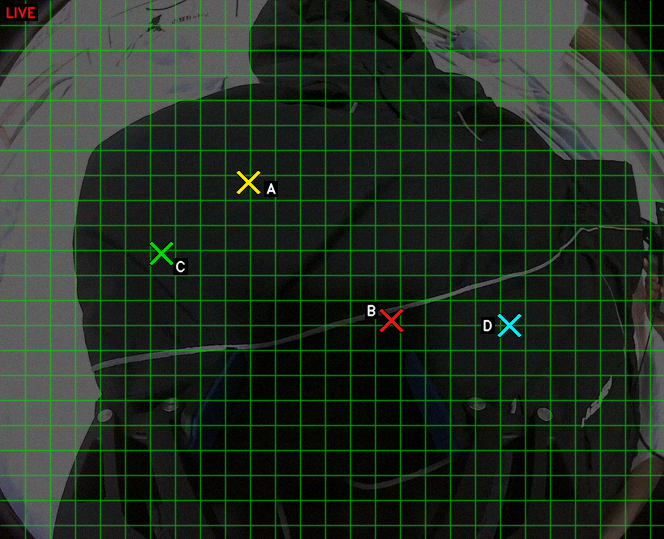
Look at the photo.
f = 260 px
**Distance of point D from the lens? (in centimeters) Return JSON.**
{"value_cm": 12.2}

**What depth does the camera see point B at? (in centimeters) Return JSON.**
{"value_cm": 11.4}

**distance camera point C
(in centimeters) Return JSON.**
{"value_cm": 9.8}

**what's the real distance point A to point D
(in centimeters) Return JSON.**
{"value_cm": 16.0}

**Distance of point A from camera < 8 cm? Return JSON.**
{"value": false}

